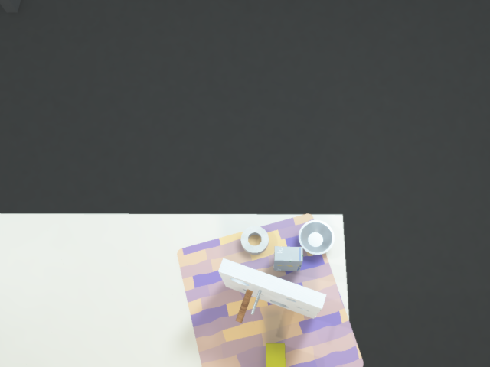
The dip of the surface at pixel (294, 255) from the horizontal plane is 0 degrees.
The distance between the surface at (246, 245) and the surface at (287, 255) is 13 centimetres.
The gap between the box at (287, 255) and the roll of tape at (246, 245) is 3 centimetres.
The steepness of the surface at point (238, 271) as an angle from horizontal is 0 degrees.
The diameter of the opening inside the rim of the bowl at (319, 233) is 7 centimetres.
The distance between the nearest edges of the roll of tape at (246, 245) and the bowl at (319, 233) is 7 centimetres.
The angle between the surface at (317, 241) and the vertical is 89 degrees.
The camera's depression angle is 68 degrees.
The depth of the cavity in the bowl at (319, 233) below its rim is 2 centimetres.
